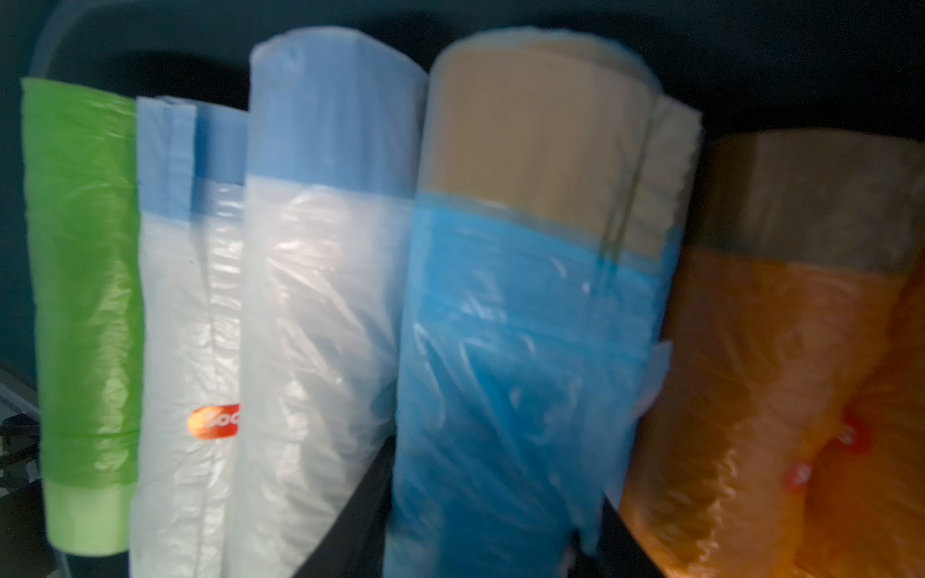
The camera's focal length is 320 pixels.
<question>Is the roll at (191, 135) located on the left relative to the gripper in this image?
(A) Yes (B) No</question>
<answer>A</answer>
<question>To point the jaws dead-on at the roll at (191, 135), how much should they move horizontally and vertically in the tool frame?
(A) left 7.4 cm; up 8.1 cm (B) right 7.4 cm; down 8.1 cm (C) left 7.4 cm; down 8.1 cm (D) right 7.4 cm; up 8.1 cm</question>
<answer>A</answer>
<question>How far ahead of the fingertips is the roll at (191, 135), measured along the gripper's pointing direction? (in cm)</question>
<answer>2.6 cm</answer>
